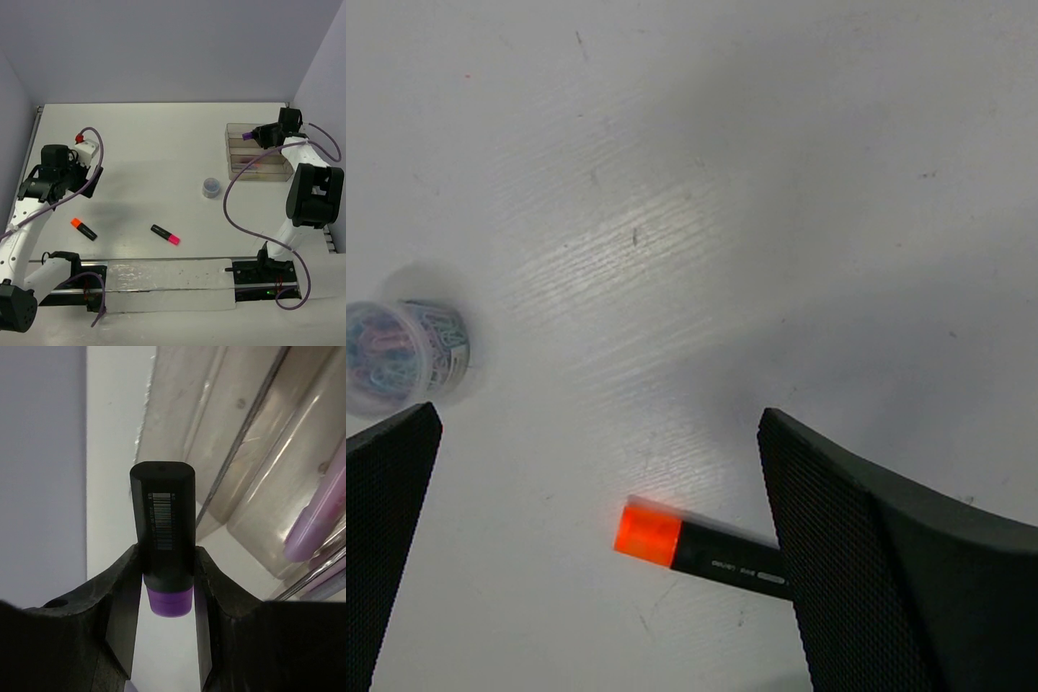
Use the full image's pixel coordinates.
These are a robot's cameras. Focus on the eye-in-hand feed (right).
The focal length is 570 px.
How much farther forward along the gripper's pointing direction is the orange-capped highlighter located at (x=700, y=548) than the fingertips (centimeters)?
=> 2.6
How big is the sideways gap from the hand to the orange-capped highlighter located at (x=700, y=548), and which way (centimeters)? Use signs: + is left.
=> -4.8
